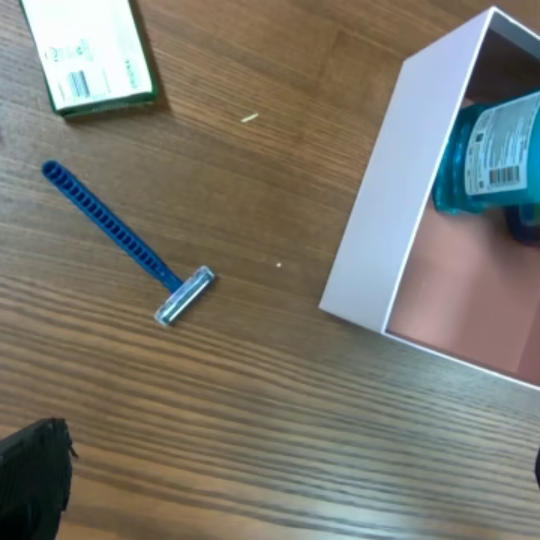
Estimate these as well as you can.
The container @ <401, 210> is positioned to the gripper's right.
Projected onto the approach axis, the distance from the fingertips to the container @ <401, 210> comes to 19.5 centimeters.
